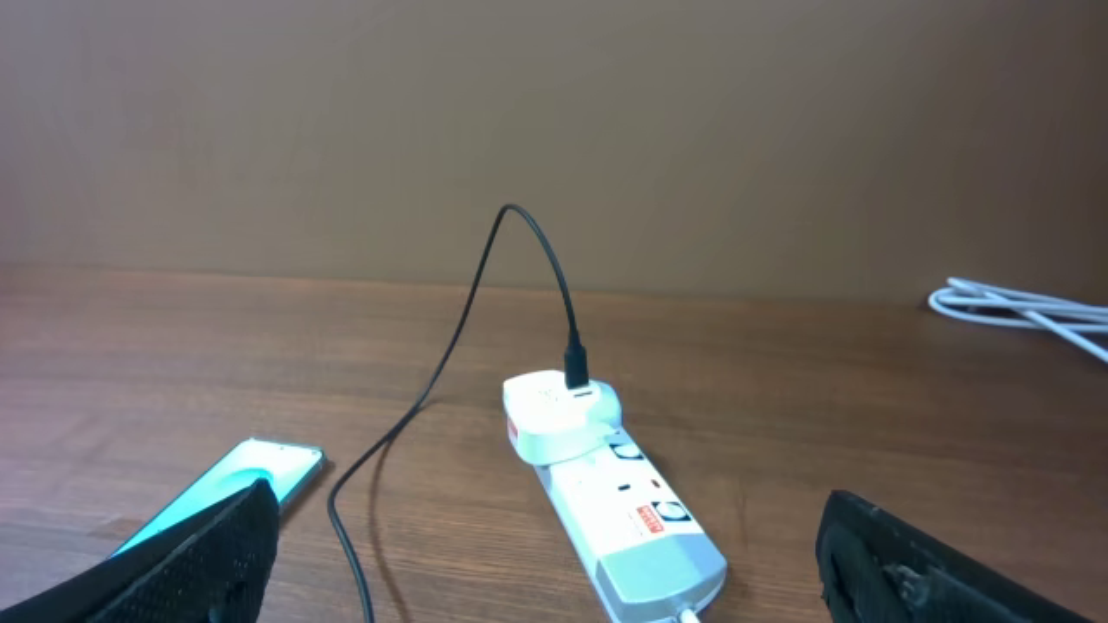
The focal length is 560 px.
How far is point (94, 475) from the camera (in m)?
0.373
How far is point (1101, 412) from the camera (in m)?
0.428
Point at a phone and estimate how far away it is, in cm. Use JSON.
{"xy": [286, 464], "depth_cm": 36.9}
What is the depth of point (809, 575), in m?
0.299
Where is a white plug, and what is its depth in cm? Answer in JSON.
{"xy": [563, 417], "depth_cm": 33.7}
